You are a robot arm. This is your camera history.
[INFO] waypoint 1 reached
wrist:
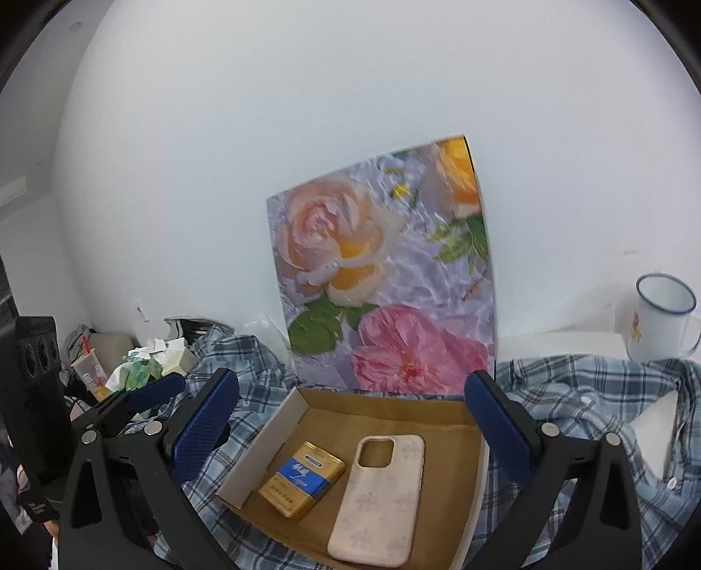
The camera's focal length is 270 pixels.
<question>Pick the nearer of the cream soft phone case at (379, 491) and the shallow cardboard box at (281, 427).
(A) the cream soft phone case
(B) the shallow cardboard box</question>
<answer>A</answer>
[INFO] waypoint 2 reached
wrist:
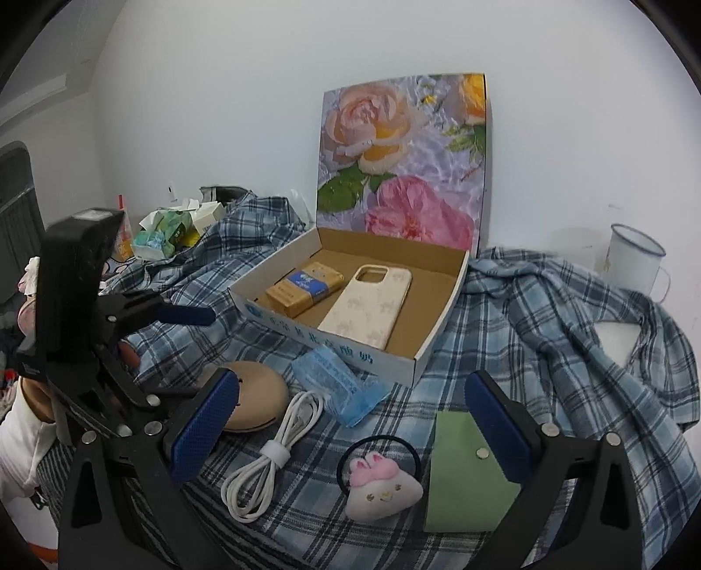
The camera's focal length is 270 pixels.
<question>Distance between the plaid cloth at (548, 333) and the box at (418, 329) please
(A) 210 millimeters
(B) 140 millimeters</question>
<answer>B</answer>
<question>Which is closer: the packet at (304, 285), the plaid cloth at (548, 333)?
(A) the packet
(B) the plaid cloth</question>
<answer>B</answer>
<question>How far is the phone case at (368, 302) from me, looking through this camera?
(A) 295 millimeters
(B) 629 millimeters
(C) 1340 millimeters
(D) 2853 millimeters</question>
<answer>A</answer>
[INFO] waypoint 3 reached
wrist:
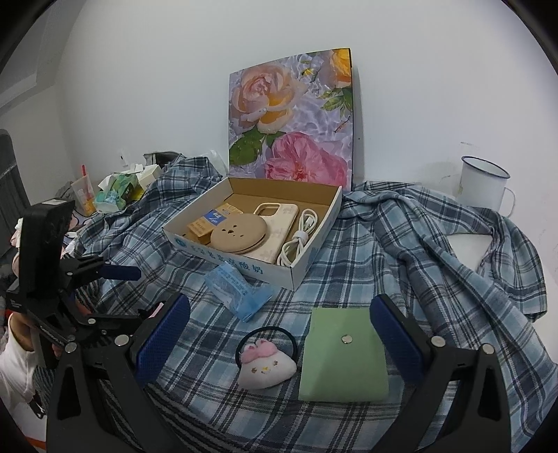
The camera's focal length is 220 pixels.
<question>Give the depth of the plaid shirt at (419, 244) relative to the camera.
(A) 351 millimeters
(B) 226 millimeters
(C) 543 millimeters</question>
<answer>B</answer>
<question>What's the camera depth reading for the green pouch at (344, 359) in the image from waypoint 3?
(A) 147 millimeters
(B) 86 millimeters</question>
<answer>A</answer>
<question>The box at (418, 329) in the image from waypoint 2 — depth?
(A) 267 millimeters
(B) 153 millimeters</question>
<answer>A</answer>
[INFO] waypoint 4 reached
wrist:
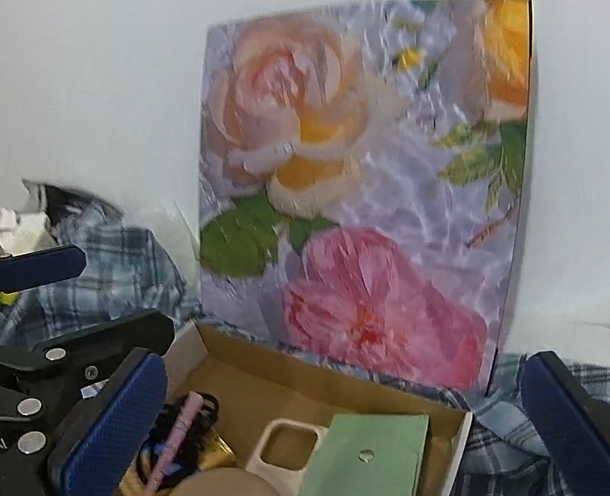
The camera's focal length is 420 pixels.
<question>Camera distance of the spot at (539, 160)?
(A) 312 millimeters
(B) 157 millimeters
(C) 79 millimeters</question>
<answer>A</answer>
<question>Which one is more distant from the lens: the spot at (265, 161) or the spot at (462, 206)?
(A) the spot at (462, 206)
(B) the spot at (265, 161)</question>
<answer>B</answer>
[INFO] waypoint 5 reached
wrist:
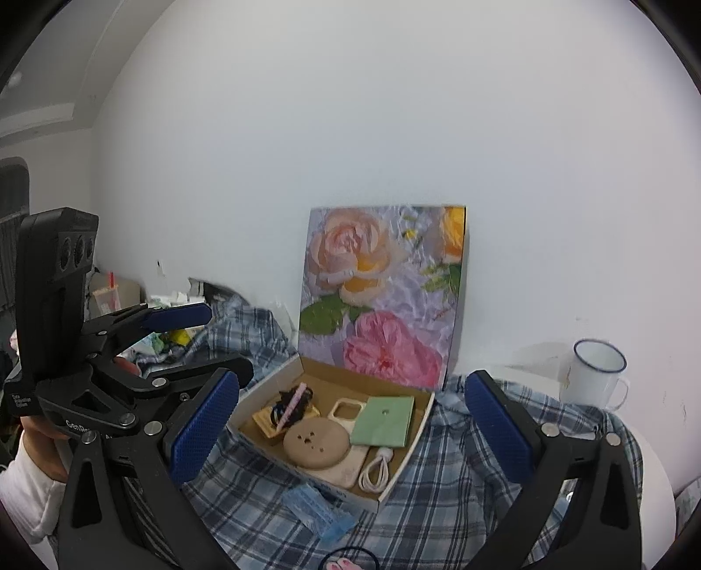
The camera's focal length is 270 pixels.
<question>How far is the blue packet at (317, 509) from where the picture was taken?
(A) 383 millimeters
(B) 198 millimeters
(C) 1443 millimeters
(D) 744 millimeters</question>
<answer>B</answer>
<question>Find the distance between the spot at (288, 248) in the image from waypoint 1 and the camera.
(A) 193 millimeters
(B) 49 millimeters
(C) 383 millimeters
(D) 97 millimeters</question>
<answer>C</answer>
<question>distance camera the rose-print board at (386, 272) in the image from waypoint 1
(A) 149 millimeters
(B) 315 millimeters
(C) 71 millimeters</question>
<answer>B</answer>
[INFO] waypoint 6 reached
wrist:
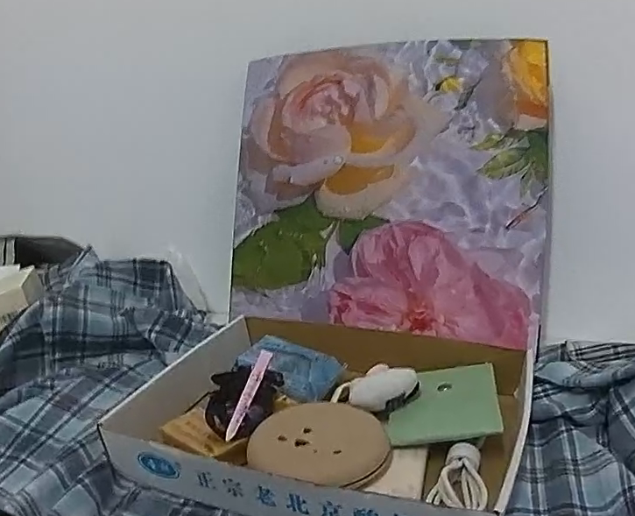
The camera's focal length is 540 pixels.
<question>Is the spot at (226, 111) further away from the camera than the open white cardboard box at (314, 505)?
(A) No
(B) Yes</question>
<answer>B</answer>
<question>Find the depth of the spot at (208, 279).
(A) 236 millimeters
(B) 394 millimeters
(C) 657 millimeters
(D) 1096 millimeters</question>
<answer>C</answer>
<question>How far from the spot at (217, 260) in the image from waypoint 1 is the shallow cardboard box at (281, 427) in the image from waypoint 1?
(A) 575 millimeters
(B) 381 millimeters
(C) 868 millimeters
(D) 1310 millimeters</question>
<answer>B</answer>
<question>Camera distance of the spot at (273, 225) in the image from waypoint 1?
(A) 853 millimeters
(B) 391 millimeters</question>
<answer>B</answer>
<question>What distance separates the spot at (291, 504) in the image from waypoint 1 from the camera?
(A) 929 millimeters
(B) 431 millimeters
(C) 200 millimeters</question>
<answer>C</answer>
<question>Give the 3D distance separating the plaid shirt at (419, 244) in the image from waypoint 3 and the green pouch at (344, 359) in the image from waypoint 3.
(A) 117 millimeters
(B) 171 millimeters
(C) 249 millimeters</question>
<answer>B</answer>
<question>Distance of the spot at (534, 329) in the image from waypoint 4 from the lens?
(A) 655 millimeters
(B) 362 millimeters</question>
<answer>B</answer>
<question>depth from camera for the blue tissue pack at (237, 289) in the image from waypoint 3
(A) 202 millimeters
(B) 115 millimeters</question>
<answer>A</answer>
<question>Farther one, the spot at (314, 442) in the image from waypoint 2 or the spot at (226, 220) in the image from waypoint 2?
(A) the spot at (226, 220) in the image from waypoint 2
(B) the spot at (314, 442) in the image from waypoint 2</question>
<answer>A</answer>
